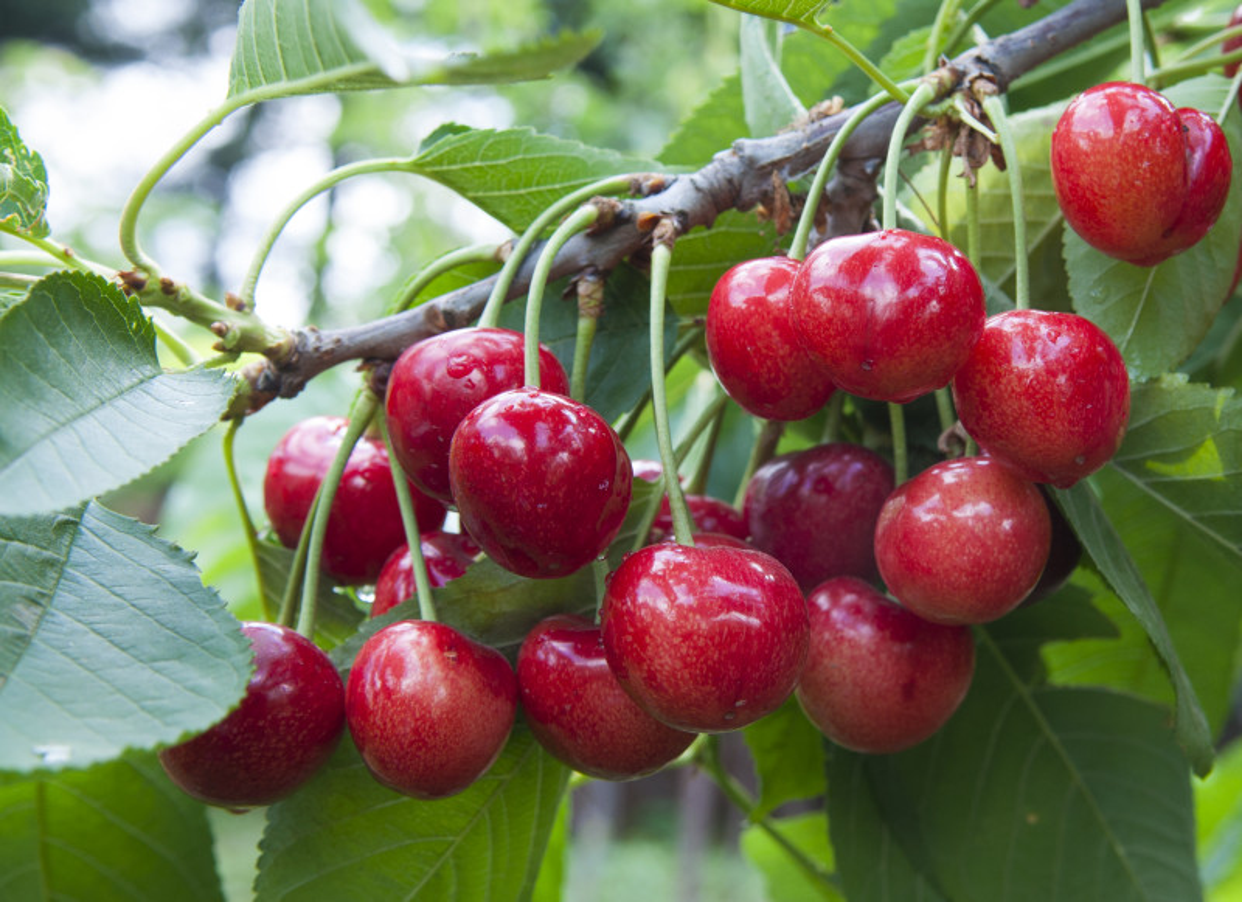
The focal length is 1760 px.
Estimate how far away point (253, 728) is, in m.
0.211
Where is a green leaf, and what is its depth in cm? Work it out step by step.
Location: (1141, 610)
Edge pixels: (1076, 486), (1210, 769)
Size in the image = sqrt((1210 - 1076)**2 + (769 - 486)**2) = 313 px
Actual size ~ 4.0 cm
Depth = focal length * actual size / size in the image = 1760 * 4.0 / 313 = 22.5 cm
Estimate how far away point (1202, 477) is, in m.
0.237
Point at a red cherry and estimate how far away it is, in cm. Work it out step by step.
Location: (704, 634)
Edge pixels: (603, 603), (801, 663)
Size in the image = sqrt((801 - 603)**2 + (663 - 603)**2) = 207 px
Actual size ~ 2.4 cm
Depth = focal length * actual size / size in the image = 1760 * 2.4 / 207 = 20.4 cm
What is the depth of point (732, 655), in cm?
19.8
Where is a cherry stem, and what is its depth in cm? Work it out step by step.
Location: (657, 385)
Edge pixels: (657, 227), (679, 544)
Size in the image = sqrt((679 - 657)**2 + (544 - 227)**2) = 318 px
Actual size ~ 3.9 cm
Depth = focal length * actual size / size in the image = 1760 * 3.9 / 318 = 21.6 cm
